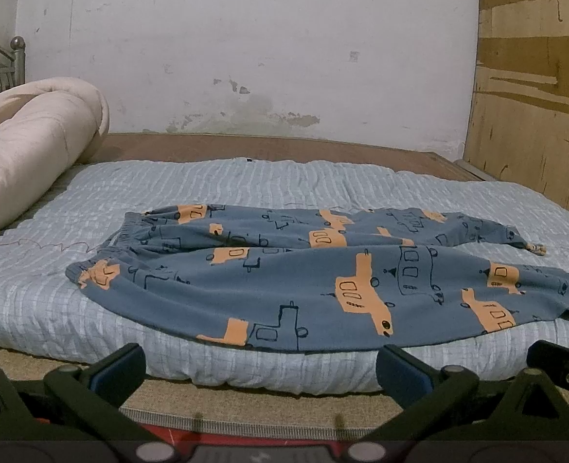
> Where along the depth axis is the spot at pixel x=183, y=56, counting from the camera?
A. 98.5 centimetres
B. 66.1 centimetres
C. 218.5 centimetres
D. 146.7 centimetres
D
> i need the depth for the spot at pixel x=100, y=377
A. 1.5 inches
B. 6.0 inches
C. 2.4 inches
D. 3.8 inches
D
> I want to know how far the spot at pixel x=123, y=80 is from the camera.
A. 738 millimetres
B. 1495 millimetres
B
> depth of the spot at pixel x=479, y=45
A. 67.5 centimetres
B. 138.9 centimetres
B
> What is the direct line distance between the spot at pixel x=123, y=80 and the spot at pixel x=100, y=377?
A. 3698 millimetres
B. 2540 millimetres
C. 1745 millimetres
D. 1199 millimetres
C
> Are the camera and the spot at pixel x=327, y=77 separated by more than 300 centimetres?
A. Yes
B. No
B
